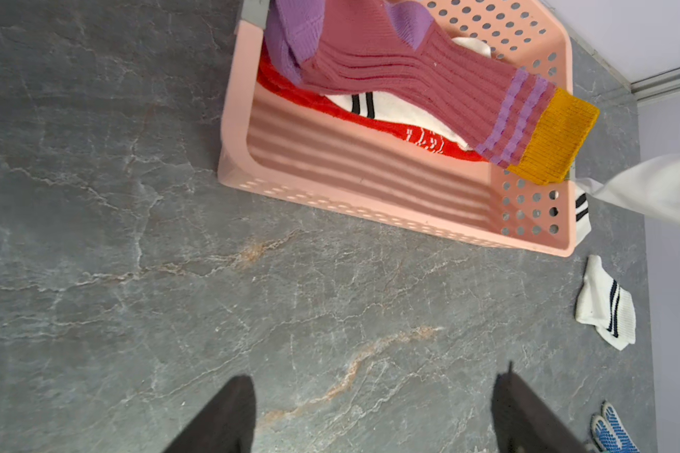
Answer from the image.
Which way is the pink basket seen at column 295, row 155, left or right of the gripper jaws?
left

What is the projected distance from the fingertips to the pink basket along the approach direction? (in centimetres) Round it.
17 centimetres

